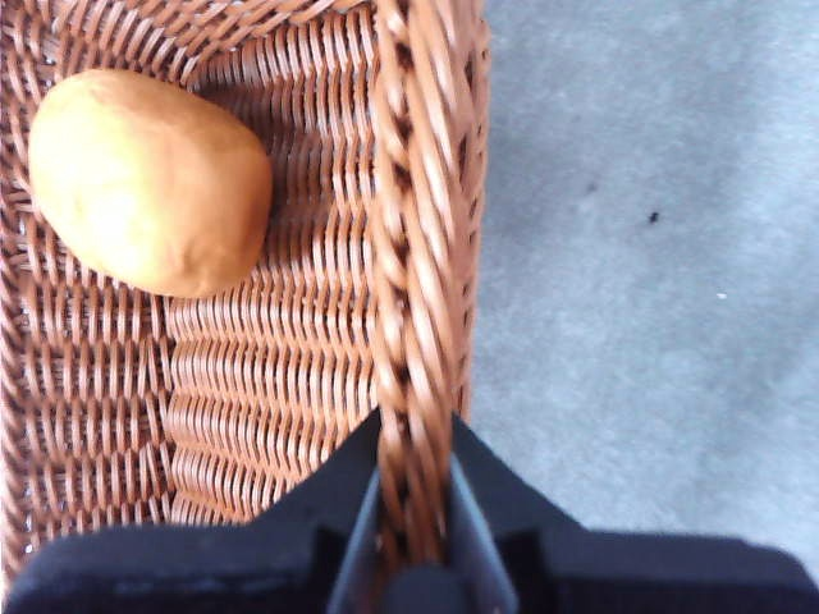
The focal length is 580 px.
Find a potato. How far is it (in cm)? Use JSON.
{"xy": [147, 179], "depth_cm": 14.8}
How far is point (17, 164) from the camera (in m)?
0.19
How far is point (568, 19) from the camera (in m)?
0.22
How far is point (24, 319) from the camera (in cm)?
19.3
